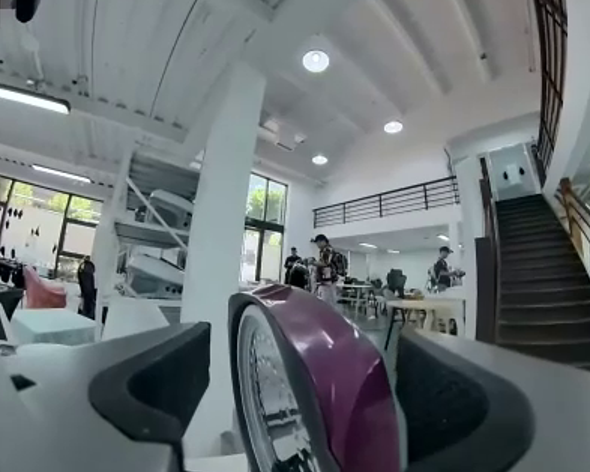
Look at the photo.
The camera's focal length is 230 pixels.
1. So how far away from us is point (x=344, y=36) in this picture, in m? No need to be exact.
4.1 metres
2. Check whether point (x=215, y=223) lies at a greater depth than point (x=353, y=33).
Nope
3. How far does point (x=215, y=223) sit from point (x=116, y=209), in m? No need to be exact.
0.6 metres
4. Could you estimate how far point (x=352, y=187) is from the camera, in m? No need to be exact.
7.7 metres
5. Check whether the distance from the camera to point (x=228, y=69) is below 1 metre.
Nope
